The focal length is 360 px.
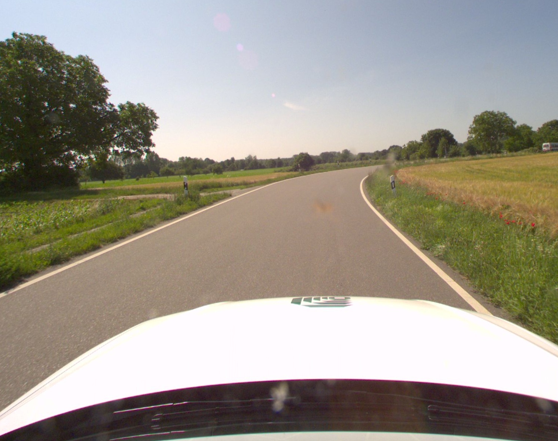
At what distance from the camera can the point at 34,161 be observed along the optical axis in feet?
120

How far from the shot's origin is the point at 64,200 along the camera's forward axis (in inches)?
954

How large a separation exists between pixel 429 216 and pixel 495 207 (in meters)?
1.78

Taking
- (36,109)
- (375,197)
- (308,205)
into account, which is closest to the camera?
(308,205)

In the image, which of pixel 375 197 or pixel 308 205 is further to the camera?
pixel 375 197

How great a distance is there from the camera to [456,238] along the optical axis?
5629mm

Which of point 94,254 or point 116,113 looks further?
point 116,113

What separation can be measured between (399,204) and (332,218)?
6.64ft

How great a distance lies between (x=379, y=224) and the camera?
8679 millimetres

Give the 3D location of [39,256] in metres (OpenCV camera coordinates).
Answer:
(-3.69, 0.50, 6.28)

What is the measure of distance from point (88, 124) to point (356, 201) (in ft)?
98.6

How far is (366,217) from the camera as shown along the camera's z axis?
990cm

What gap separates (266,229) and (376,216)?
11.0 feet

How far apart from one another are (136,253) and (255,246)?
204cm

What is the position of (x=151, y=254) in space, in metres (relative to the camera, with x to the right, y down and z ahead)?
(-2.11, 0.52, 6.57)

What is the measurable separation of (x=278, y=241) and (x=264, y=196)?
9.21 metres

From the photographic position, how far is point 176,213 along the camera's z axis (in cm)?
1092

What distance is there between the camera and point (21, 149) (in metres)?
31.5

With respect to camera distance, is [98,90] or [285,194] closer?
[285,194]

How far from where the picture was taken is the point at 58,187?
36280 mm

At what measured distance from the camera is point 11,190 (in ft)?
114

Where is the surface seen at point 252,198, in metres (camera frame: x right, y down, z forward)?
(-1.02, -0.94, 15.58)

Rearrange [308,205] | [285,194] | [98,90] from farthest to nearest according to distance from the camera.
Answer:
1. [98,90]
2. [285,194]
3. [308,205]
